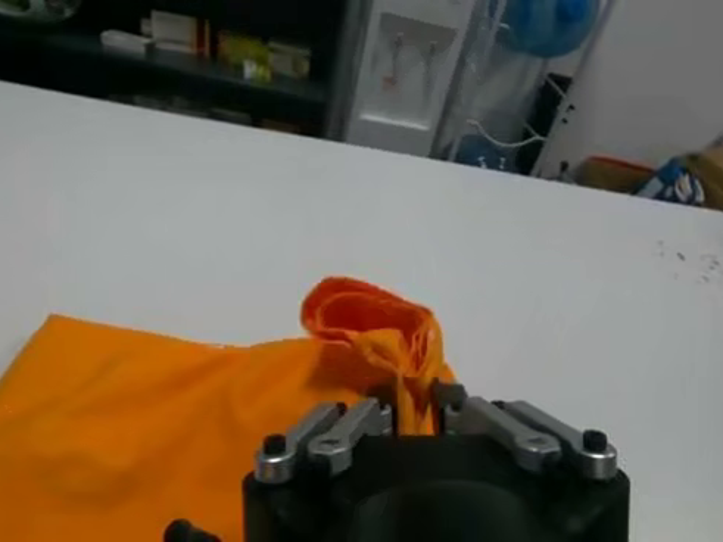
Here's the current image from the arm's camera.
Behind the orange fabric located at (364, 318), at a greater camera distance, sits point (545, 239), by 278 mm.
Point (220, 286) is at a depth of 391 mm.
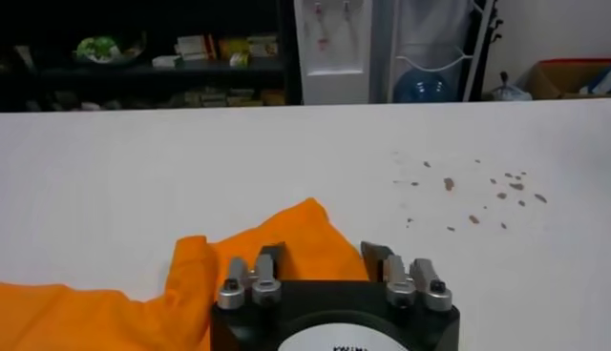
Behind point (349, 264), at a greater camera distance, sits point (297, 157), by 82 mm.
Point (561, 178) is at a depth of 267 mm.
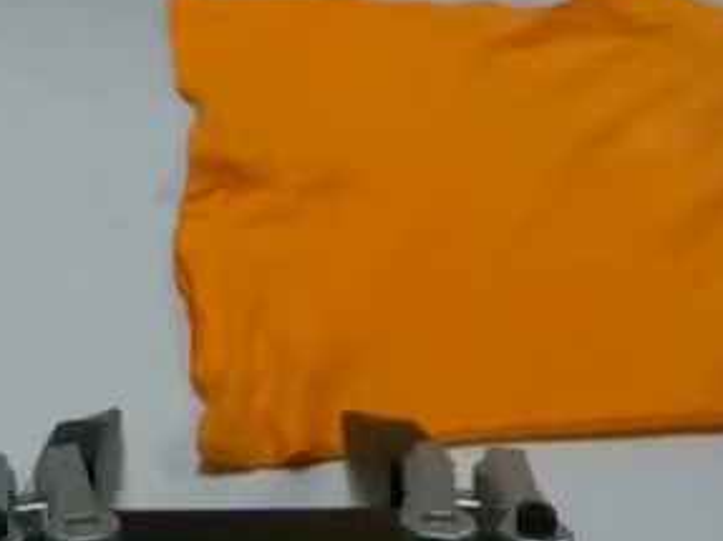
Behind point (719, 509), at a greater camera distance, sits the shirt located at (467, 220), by 109 mm.
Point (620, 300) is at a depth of 326 mm.
